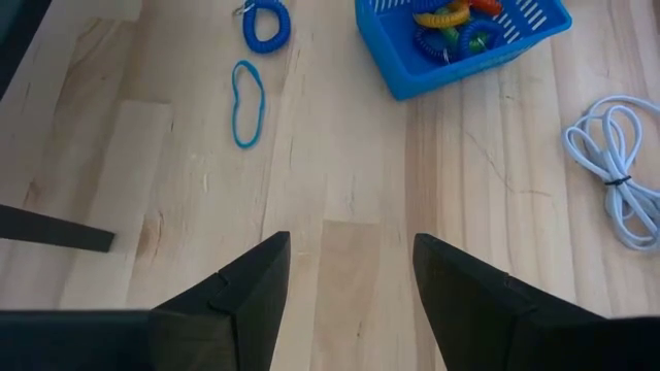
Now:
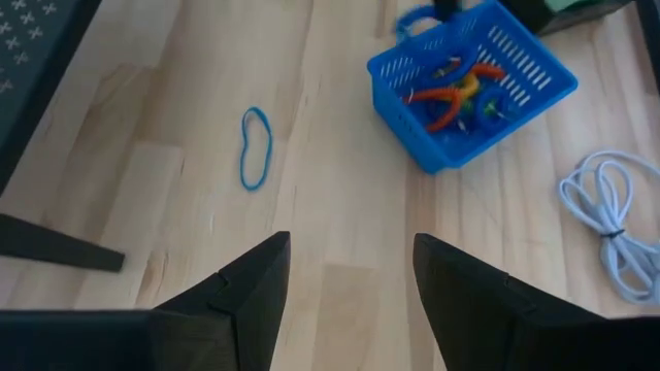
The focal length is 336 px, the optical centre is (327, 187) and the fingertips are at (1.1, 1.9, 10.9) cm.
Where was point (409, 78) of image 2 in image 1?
[398, 4]
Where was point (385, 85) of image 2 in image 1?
[370, 10]
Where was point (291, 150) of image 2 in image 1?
[284, 106]
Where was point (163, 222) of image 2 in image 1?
[156, 181]
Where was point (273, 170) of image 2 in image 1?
[267, 126]
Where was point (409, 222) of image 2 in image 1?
[409, 174]
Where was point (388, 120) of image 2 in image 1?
[376, 58]
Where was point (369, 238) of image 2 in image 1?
[368, 192]
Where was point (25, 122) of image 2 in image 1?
out of view
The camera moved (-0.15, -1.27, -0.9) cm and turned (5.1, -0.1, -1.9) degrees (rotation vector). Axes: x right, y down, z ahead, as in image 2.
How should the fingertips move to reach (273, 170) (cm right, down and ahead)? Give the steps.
In image 1: (267, 126)
Lens distortion: small, but the shift is too small to rely on once the turn is undone
Estimated depth ≈ 29.6 cm
Right of the camera = (x − centre x) × depth ÷ focal length = (273 − 327) × 29.6 ÷ 336 = -4.8 cm
Down from the camera = (y − centre y) × depth ÷ focal length = (170 − 187) × 29.6 ÷ 336 = -1.5 cm
Offset = (right, down, depth) − fingertips = (-4.8, -1.5, 29.6) − (1.1, 1.9, 10.9) = (-5.9, -3.4, 18.7) cm
Is that point where the fingertips would close? no
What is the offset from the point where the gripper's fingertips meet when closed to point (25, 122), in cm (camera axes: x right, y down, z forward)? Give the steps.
In image 1: out of view, so can't triangulate
Estimated depth ≈ 15.1 cm
Right of the camera ≈ -13.8 cm
Down from the camera ≈ -3.0 cm
Offset = (right, down, depth) − fingertips = (-13.8, -3.0, 15.1) − (1.1, 1.9, 10.9) = (-14.9, -4.9, 4.2) cm
Is that point where the fingertips would close? no
